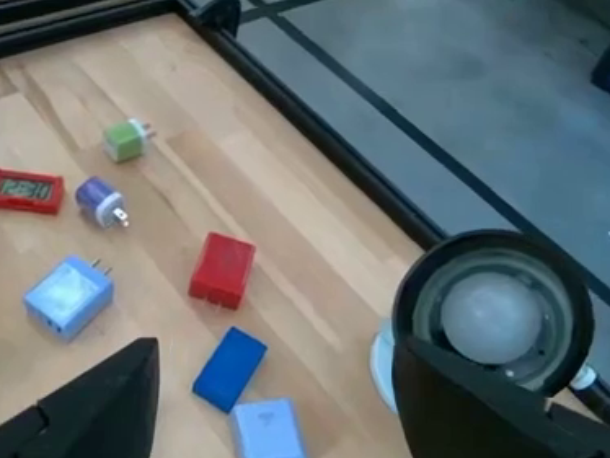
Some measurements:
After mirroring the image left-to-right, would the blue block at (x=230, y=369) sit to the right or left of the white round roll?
Right.
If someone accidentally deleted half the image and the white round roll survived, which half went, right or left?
Left.
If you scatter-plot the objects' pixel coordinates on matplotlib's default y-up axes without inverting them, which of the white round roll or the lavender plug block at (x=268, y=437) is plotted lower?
The white round roll.
